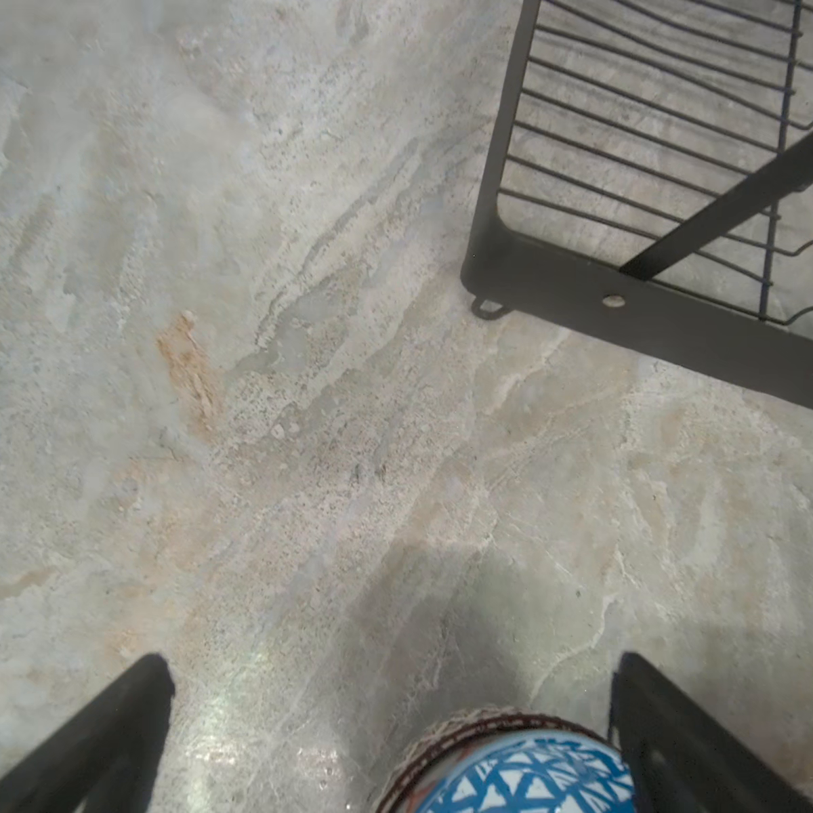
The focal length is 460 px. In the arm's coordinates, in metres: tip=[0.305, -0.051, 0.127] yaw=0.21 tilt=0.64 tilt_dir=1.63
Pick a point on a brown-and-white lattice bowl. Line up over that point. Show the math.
Brown-and-white lattice bowl: at (545, 780)
Spot straight below the gripper: (357, 580)
Gap right in the image ≈ 0.047 m
Gap up in the image ≈ -0.037 m
Image right, in the arm's axes = (cos(yaw), sin(yaw)) = (cos(0.21), sin(0.21)) = (0.978, 0.208)
Image up, in the arm's axes = (-sin(yaw), cos(yaw)) = (-0.208, 0.978)
Move = gap right * image right + gap up * image up = 0.047 * (0.978, 0.208) + (-0.037) * (-0.208, 0.978) = (0.054, -0.026) m
Target = tip + move = (0.305, -0.051) + (0.054, -0.026) = (0.359, -0.077) m
Length of the move = sqrt(0.054^2 + (-0.026)^2) = 0.060 m
Lined up before the move (within 0.02 m)? 0.060 >= 0.02, so no
